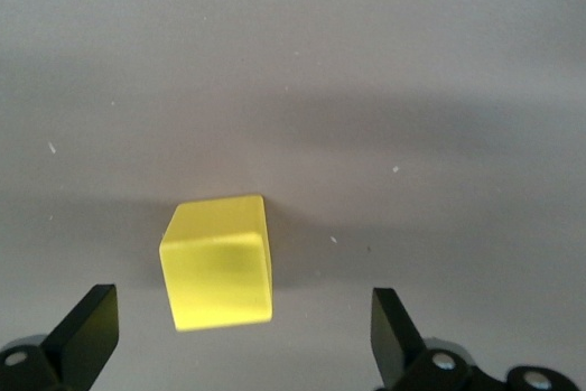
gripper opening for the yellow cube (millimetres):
51
